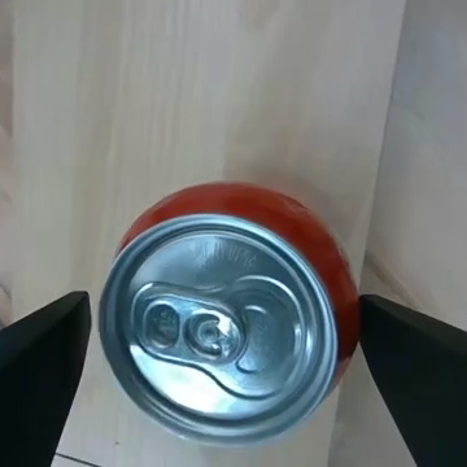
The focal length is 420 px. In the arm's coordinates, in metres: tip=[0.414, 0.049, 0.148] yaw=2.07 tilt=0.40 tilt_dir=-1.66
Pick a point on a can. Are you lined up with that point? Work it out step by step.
Can: pixel (230, 300)
Where the gripper would land: (225, 310)
Gap right in the image ~ 0.006 m
Gap up in the image ~ 0.009 m
Image right, in the arm's axes = (cos(yaw), sin(yaw)) = (cos(2.07), sin(2.07)) = (-0.479, 0.878)
Image up, in the arm's axes = (-sin(yaw), cos(yaw)) = (-0.878, -0.479)
Move = gap right * image right + gap up * image up = 0.006 * (-0.479, 0.878) + 0.009 * (-0.878, -0.479) = (-0.011, 0.001) m
New position = tip + move = (0.414, 0.049) + (-0.011, 0.001) = (0.403, 0.050) m
Distance to move = sqrt((-0.011)**2 + 0.001**2) = 0.011 m
Lined up (within 0.02 m)? 0.011 < 0.02, so yes
